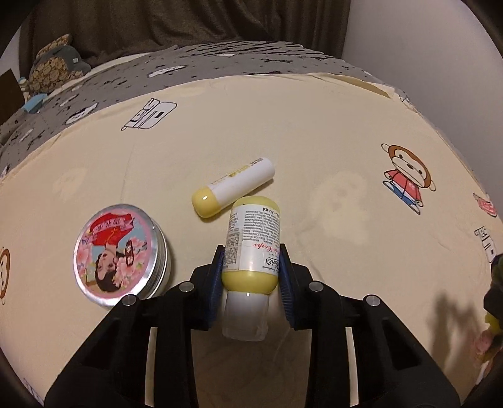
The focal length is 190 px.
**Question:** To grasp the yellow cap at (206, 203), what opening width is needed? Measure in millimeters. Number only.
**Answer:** 16

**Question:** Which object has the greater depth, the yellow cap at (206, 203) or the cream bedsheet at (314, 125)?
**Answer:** cream bedsheet

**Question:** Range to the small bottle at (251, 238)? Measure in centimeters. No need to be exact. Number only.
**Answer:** 10

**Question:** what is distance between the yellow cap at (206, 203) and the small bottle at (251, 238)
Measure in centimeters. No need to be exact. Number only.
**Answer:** 4

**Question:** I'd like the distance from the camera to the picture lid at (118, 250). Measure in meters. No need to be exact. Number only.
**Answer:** 0.09

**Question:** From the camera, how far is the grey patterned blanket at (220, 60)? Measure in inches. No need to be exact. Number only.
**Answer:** 16

